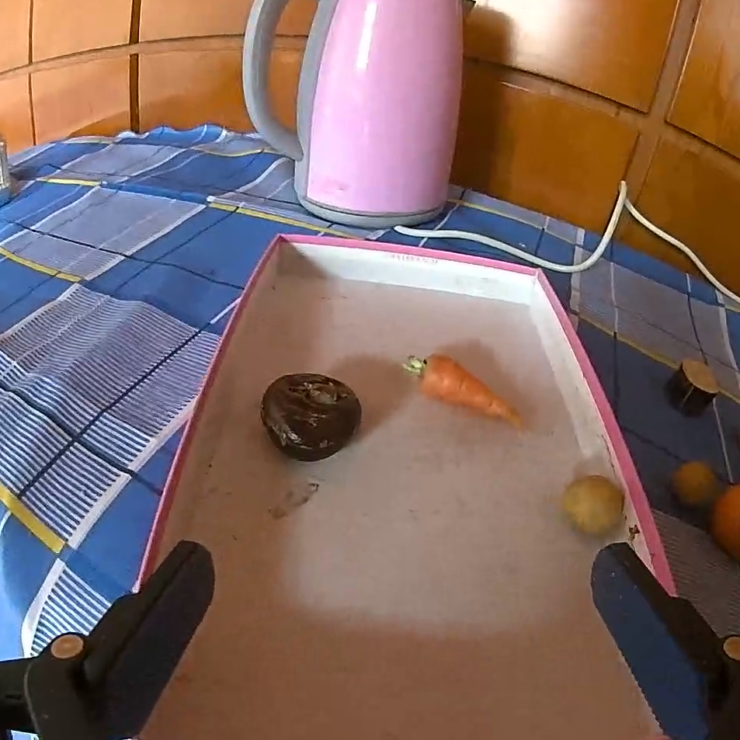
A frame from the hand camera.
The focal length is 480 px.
To get the carrot onto the pink kettle, is the required image direction down or up?
up
Is the measured width of the dark round fruit at pixel (312,414) below 0.68 inches? True or false?
false
Compared to the dark round fruit at pixel (312,414), does the carrot lie to the left or the right in this wrist-camera image?
right
To get the pink-rimmed tray at pixel (403,624) onto the pink kettle, is the required image direction down or up?
up
If the carrot stays put, does the pink kettle need a nudge closer to the camera or farther from the camera to meet it?
closer
Work out the camera-relative left/right, up/down and forward/back move that takes the pink kettle at pixel (373,144) to the spot where the dark round fruit at pixel (312,414) is. [inches] No need to be exact.
1 inch to the left, 9 inches down and 6 inches back
Thinking about the pink kettle, would the pink-rimmed tray at pixel (403,624) need to go farther away from the camera or closer to the camera to end up in the same spot?
farther
